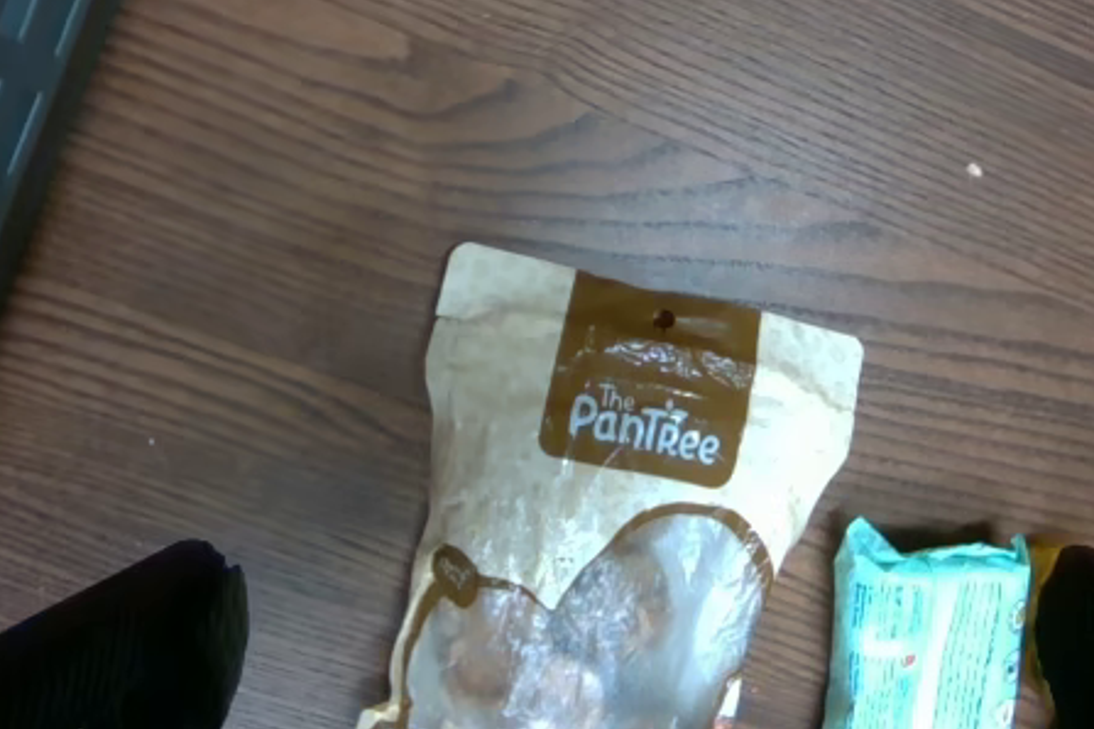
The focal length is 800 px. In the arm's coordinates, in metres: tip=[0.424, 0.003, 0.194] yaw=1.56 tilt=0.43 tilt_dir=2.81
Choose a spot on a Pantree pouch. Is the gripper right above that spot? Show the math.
Pantree pouch: pixel (644, 409)
Going straight down, the gripper lands at: (539, 385)
Offset right in the picture ~ 0.035 m
Offset up in the picture ~ -0.008 m
Picture right, in the arm's axes = (cos(yaw), sin(yaw)) = (cos(1.56), sin(1.56)) = (0.011, 1.000)
Picture up, in the arm's axes = (-sin(yaw), cos(yaw)) = (-1.000, 0.011)
Move = offset right * picture right + offset up * picture up = 0.035 * (0.011, 1.000) + (-0.008) * (-1.000, 0.011) = (0.008, 0.035) m
Target = tip + move = (0.424, 0.003) + (0.008, 0.035) = (0.432, 0.038) m
Length of the move = sqrt(0.008**2 + 0.035**2) = 0.036 m
Lined up (within 0.02 m)? 0.036 >= 0.02, so no
